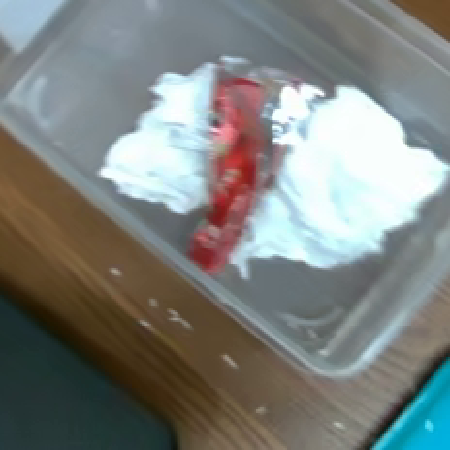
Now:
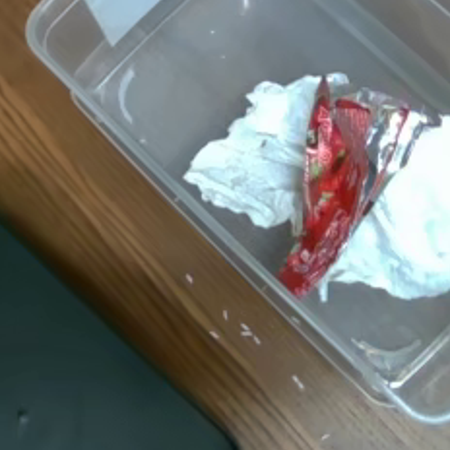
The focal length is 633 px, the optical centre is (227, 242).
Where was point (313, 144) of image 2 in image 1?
[216, 124]
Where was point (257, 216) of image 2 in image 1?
[173, 203]
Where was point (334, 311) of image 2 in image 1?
[257, 287]
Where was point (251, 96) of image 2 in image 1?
[155, 88]
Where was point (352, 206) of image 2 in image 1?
[253, 180]
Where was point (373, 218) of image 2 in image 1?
[280, 191]
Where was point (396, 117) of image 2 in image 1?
[288, 90]
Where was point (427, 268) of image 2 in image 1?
[338, 235]
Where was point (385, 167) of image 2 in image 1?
[281, 139]
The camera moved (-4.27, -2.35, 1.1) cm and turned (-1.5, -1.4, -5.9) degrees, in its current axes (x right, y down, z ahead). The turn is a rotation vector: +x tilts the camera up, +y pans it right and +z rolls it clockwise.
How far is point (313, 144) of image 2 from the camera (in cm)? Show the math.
In image 1: (216, 124)
Lens distortion: small
Corrected for the turn = (216, 124) rotated by (1.5, 1.4, 5.9) degrees = (245, 107)
Disparity in x = 245 - 313 = -68 px
Pixels from centre = 245 - 227 = 18 px
Depth = (focal length * move right - pixels from centre * move ahead) / disparity = (633 * (-4.27) - 18 * 1.1) / (-68) = (-2702.91 - 19.8) / (-68) = -2722.71 / (-68) = 40.0 cm
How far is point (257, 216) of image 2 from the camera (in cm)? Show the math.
In image 1: (173, 203)
Lens distortion: small
Corrected for the turn = (173, 203) rotated by (1.5, 1.4, 5.9) degrees = (194, 182)
Disparity in x = 194 - 257 = -63 px
Pixels from centre = 194 - 227 = -33 px
Depth = (focal length * move right - pixels from centre * move ahead) / disparity = (633 * (-4.27) - (-33) * 1.1) / (-63) = (-2702.91 - (-36.3)) / (-63) = -2666.61 / (-63) = 42.3 cm
